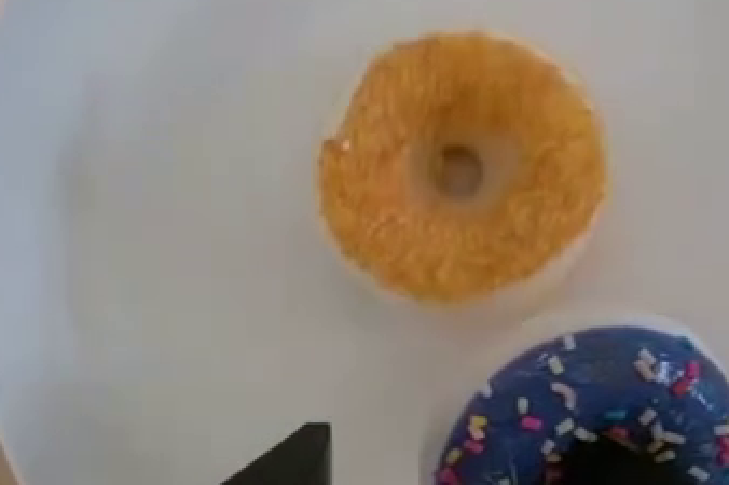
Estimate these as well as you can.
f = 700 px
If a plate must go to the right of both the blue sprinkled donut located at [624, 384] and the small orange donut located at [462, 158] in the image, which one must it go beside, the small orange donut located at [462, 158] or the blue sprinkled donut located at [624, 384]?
the blue sprinkled donut
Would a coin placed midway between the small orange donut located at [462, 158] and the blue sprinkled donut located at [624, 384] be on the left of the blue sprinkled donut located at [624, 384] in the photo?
yes
